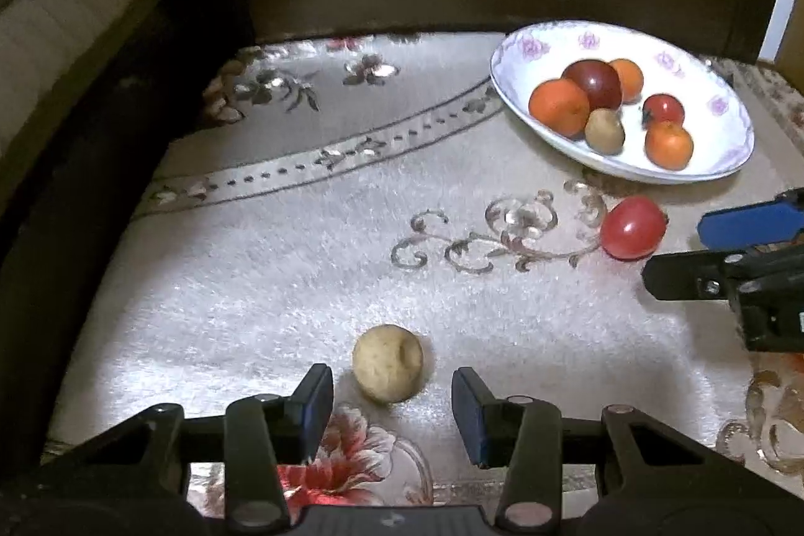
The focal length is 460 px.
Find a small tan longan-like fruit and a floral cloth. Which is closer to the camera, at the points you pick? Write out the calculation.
Small tan longan-like fruit: at (387, 363), depth: about 15.8 cm
Floral cloth: at (277, 272), depth: about 21.3 cm
Depths: 15.8 < 21.3
Closer to the camera: small tan longan-like fruit
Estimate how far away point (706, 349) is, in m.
0.173
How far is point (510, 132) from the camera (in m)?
0.271
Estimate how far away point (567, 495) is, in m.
0.144
